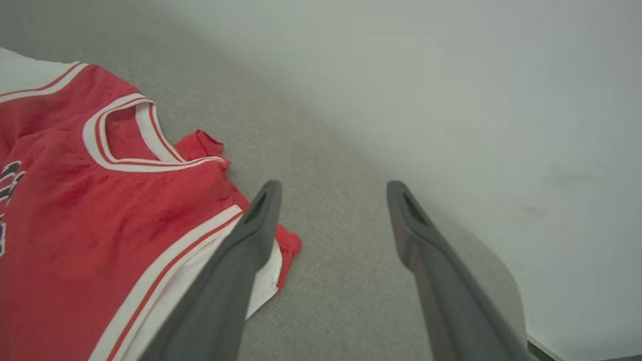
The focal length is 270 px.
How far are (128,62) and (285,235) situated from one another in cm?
31.1

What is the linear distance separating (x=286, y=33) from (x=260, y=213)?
23.13 inches

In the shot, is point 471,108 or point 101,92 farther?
point 471,108

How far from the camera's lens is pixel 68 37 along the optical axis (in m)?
0.327

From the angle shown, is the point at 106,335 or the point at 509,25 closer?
the point at 106,335

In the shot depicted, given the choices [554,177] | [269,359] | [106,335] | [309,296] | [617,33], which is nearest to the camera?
[106,335]

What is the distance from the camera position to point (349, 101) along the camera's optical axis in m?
0.590

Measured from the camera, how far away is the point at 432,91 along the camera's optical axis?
501 mm

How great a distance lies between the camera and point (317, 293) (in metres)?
0.265

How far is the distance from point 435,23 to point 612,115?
327mm

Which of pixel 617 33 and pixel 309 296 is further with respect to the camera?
pixel 617 33

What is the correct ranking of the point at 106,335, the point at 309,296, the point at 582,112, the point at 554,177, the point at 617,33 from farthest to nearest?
the point at 554,177 > the point at 582,112 > the point at 617,33 > the point at 309,296 > the point at 106,335

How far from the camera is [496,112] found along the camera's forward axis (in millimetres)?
468

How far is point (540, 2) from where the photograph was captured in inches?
14.27

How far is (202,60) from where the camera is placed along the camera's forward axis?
41.3 cm

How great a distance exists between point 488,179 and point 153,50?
2.103 ft

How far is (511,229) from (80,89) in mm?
782

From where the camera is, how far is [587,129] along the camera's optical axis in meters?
0.418

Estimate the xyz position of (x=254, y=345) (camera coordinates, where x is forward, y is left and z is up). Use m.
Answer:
(0.223, 0.055, -0.137)

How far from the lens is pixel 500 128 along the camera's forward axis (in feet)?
1.577

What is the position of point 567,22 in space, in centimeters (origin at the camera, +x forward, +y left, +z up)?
(36.0, -36.8, 23.7)

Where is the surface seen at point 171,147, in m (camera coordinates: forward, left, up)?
(0.287, 0.160, 0.036)

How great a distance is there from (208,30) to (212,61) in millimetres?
319
